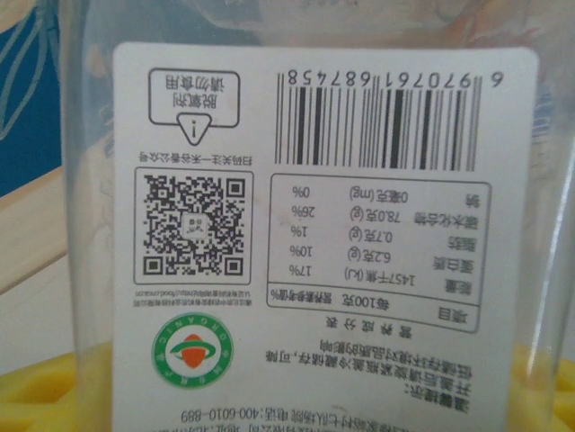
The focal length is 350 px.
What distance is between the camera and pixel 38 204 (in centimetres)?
42.2

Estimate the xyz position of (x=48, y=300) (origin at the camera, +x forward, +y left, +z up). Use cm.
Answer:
(45.0, 30.8, -10.9)

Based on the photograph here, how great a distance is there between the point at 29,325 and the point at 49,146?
0.738 ft

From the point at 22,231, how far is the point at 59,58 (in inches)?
8.70

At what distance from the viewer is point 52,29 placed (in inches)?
12.66

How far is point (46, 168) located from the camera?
400 millimetres

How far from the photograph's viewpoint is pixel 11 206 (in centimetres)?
40.1

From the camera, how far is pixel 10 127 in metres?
0.35

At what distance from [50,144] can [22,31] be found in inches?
4.63

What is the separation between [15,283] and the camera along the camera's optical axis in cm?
46.7

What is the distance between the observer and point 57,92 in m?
0.36

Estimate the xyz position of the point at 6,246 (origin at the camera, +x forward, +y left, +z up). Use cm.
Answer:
(42.8, 34.5, -3.7)

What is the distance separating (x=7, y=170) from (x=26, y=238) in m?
0.11

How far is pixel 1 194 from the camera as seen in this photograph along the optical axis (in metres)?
0.38

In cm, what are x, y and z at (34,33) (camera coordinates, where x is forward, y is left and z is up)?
(31.5, 22.8, 16.3)

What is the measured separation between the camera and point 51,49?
13.03 inches
